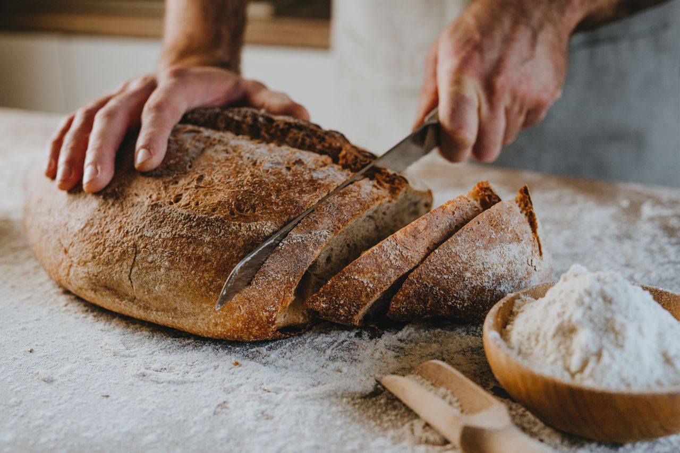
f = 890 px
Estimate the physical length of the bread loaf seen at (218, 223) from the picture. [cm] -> about 24.4 cm
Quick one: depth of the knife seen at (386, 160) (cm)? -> about 58.6 cm
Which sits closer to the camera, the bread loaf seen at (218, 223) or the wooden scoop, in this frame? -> the wooden scoop
